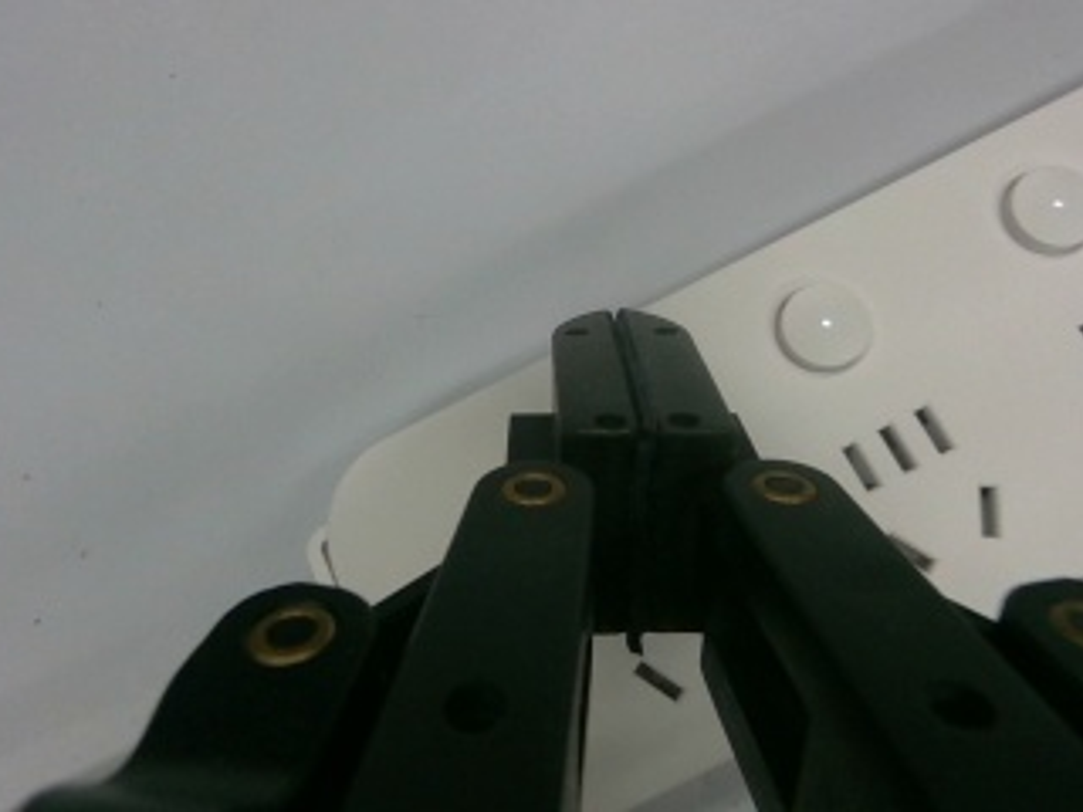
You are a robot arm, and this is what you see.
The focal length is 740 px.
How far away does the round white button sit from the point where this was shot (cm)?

11.8 centimetres.

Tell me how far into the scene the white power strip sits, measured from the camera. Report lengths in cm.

11.6 centimetres.

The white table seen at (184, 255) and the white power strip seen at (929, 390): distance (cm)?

16.0 centimetres.

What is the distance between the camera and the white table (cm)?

17.2 centimetres.

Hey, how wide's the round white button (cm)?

1.5 centimetres.

